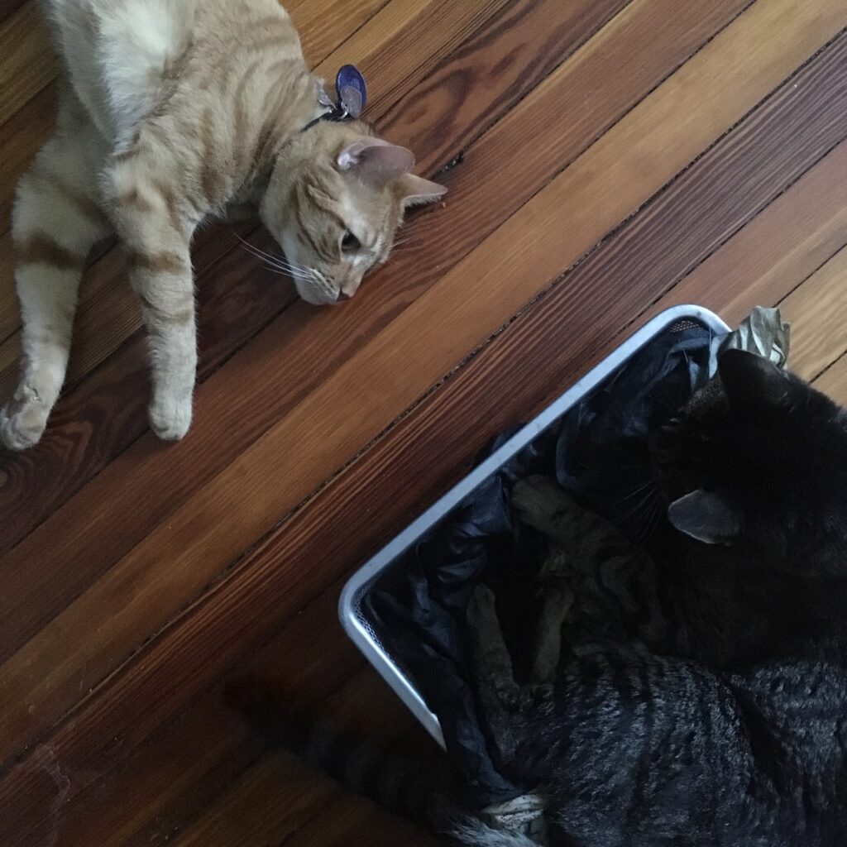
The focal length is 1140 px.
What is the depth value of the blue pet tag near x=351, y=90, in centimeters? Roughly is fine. 62 cm.
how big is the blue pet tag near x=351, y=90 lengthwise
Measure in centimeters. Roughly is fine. About 3 cm.
